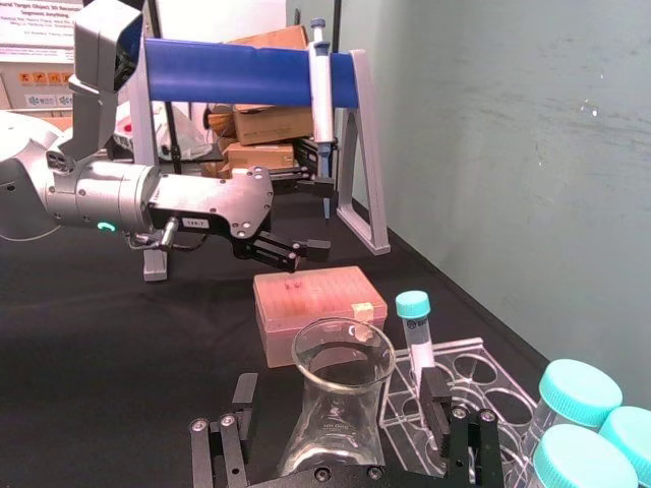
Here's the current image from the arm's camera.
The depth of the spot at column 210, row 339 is 400 millimeters.
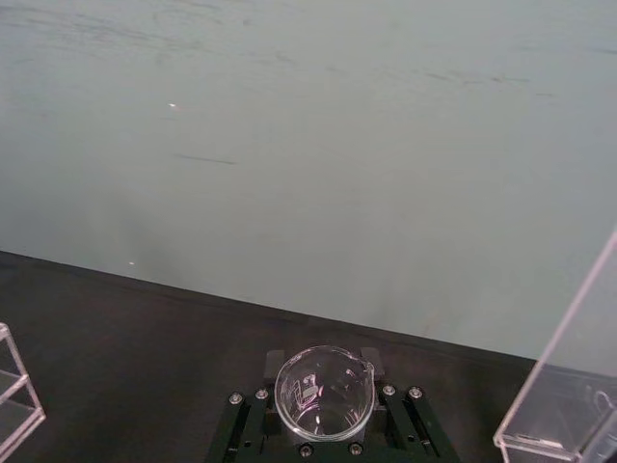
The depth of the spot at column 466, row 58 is 511 millimeters.
